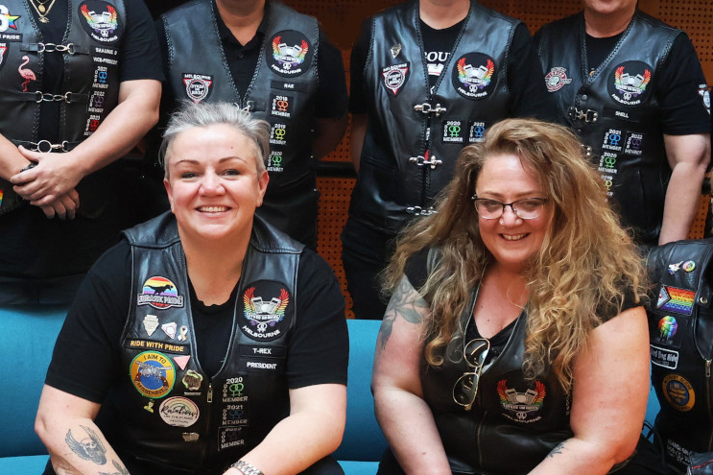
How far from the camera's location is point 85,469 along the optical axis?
200 cm

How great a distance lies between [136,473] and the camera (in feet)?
7.06

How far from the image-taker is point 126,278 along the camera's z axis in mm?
2112

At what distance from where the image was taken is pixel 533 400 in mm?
2202

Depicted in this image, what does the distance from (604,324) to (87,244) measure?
4.37 feet

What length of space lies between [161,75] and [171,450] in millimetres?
1081

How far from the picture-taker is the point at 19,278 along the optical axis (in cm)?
275

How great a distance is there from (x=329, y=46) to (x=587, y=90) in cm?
68

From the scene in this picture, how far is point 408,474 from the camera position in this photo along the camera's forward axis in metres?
2.24

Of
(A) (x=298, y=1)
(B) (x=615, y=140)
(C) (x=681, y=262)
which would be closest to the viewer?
(C) (x=681, y=262)

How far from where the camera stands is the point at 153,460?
215 centimetres

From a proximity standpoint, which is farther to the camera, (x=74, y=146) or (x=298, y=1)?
(x=298, y=1)

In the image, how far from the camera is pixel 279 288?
2154 millimetres

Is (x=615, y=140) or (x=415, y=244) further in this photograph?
(x=615, y=140)

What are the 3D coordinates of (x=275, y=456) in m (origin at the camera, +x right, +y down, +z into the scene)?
(-0.14, 0.39, 2.01)

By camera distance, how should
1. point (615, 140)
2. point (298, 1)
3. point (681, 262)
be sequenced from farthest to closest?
point (298, 1) → point (615, 140) → point (681, 262)

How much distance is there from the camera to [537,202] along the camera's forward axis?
7.13 ft

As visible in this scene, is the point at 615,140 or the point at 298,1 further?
the point at 298,1

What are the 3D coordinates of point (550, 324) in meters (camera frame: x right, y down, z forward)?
(0.35, 0.16, 2.14)

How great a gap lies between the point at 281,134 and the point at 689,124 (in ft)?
3.51

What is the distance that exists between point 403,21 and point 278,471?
144 centimetres

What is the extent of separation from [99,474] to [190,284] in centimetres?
39

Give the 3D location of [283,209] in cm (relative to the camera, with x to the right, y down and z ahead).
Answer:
(-19, -7, 289)
